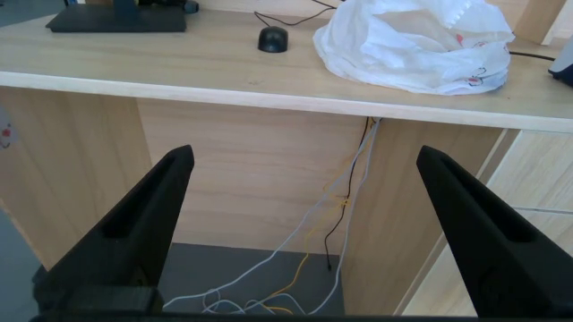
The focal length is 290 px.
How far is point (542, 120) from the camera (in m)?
0.369
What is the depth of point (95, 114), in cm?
72.3
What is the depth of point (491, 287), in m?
0.083
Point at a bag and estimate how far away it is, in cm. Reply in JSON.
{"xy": [392, 56], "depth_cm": 32.9}
